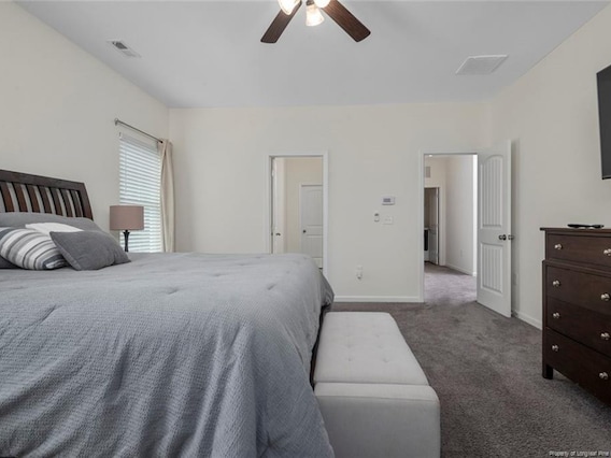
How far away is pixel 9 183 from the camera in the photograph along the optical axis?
91.6 inches

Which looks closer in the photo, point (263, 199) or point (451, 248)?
point (263, 199)

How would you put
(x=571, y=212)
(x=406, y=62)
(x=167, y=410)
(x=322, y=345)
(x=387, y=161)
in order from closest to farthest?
(x=167, y=410)
(x=322, y=345)
(x=571, y=212)
(x=406, y=62)
(x=387, y=161)

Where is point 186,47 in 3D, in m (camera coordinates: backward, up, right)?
(-2.87, 1.70, -1.10)

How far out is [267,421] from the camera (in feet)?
2.80

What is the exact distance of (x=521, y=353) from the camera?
2.36 meters

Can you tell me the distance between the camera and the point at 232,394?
0.82 m

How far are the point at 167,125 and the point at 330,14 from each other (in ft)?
10.4

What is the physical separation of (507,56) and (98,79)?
4076 millimetres

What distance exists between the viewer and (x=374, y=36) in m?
2.60

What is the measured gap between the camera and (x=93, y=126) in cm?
307

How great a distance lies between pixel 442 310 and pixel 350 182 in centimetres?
204

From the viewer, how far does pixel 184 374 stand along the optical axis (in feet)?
2.82

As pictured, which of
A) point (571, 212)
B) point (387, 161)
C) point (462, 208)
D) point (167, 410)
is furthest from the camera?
point (462, 208)

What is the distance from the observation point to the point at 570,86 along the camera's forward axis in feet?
8.29

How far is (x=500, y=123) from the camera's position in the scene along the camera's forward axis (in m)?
3.67

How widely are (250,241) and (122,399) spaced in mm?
3484

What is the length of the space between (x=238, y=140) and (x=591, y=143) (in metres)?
3.86

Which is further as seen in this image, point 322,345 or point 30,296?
point 322,345

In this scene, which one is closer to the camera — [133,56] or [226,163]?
[133,56]

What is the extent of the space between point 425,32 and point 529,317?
9.81 feet

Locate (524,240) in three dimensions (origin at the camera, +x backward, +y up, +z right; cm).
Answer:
(-320, -12, 243)

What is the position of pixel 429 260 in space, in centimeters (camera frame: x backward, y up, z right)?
(-847, -91, 360)
